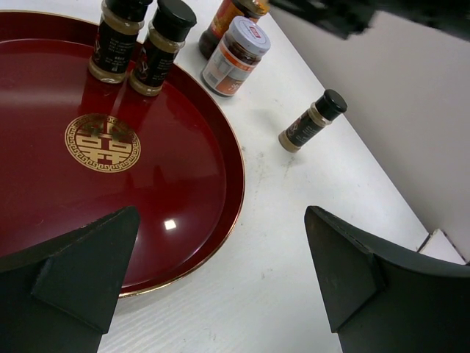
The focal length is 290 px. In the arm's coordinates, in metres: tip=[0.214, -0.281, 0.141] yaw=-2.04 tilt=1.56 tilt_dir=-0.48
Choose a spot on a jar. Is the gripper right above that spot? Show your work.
Jar: pixel (244, 44)
Spot straight below the gripper: (143, 281)
Offset right in the picture ~ 0.046 m
Offset up in the picture ~ 0.283 m
Picture right, in the arm's axes = (cos(yaw), sin(yaw)) = (cos(-2.04), sin(-2.04)) = (-0.452, -0.892)
Picture up, in the arm's axes = (-sin(yaw), cos(yaw)) = (0.892, -0.452)
Move = offset right * picture right + offset up * picture up = 0.046 * (-0.452, -0.892) + 0.283 * (0.892, -0.452) = (0.232, -0.169) m
New position = tip + move = (0.214, -0.281) + (0.232, -0.169) = (0.446, -0.450) m
Distance to move = sqrt(0.232**2 + (-0.169)**2) = 0.287 m
Lined up (within 0.02 m)? 0.287 >= 0.02, so no
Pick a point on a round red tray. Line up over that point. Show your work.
Round red tray: pixel (92, 148)
Spot straight below the gripper: (143, 281)
Offset right in the picture ~ -0.072 m
Offset up in the picture ~ 0.111 m
Picture right, in the arm's axes = (cos(yaw), sin(yaw)) = (cos(-2.04), sin(-2.04)) = (-0.452, -0.892)
Picture up, in the arm's axes = (-sin(yaw), cos(yaw)) = (0.892, -0.452)
Move = offset right * picture right + offset up * picture up = -0.072 * (-0.452, -0.892) + 0.111 * (0.892, -0.452) = (0.132, 0.014) m
New position = tip + move = (0.214, -0.281) + (0.132, 0.014) = (0.346, -0.267) m
Distance to move = sqrt(0.132**2 + 0.014**2) = 0.133 m
Lined up to begin with (within 0.02 m)? 0.133 >= 0.02, so no
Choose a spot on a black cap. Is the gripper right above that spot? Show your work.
Black cap: pixel (330, 104)
Spot straight below the gripper: (143, 281)
Offset right in the picture ~ 0.179 m
Offset up in the picture ~ 0.241 m
Picture right, in the arm's axes = (cos(yaw), sin(yaw)) = (cos(-2.04), sin(-2.04)) = (-0.452, -0.892)
Picture up, in the arm's axes = (-sin(yaw), cos(yaw)) = (0.892, -0.452)
Move = offset right * picture right + offset up * picture up = 0.179 * (-0.452, -0.892) + 0.241 * (0.892, -0.452) = (0.134, -0.269) m
New position = tip + move = (0.214, -0.281) + (0.134, -0.269) = (0.348, -0.550) m
Distance to move = sqrt(0.134**2 + (-0.269)**2) = 0.301 m
Lined up (within 0.02 m)? 0.301 >= 0.02, so no
